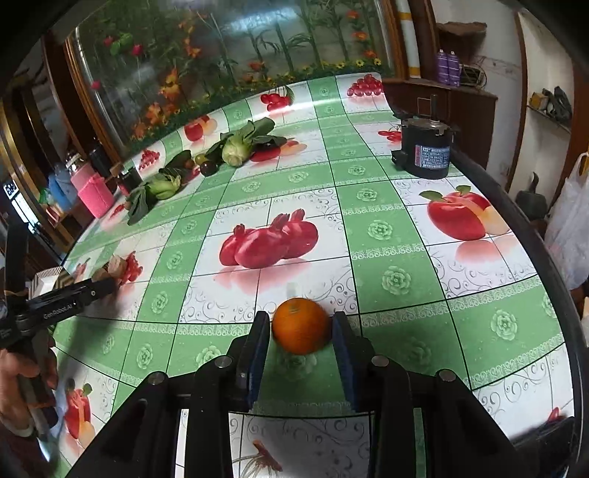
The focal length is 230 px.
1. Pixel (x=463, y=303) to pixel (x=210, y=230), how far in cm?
Estimated: 23.6cm.
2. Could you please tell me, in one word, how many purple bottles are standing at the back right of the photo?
Two
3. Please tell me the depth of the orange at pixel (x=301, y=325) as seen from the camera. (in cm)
10.7cm from the camera.
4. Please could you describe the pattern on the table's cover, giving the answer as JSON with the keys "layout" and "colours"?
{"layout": "checked squares with printed fruit, flowers and swirls", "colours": ["green", "white", "red"]}
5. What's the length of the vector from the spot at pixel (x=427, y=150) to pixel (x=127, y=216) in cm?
Close to 49.2cm.
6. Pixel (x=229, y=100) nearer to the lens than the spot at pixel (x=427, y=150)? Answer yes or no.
no
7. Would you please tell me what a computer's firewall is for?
Filtering network traffic to block unwanted connections
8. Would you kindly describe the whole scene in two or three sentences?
A table with a colourful fruit-patterned cover fills most of the view, with a round orange fruit between two black gripper fingers in front. Leafy green vegetables, a pink container and a dark pot-like item with a label sit farther back on the table. Behind it are a large picture of plants and flowers and some cluttered shelves, and a hand holds a black device at the left edge.
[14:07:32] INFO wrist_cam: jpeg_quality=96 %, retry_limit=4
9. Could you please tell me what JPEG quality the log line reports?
96 %
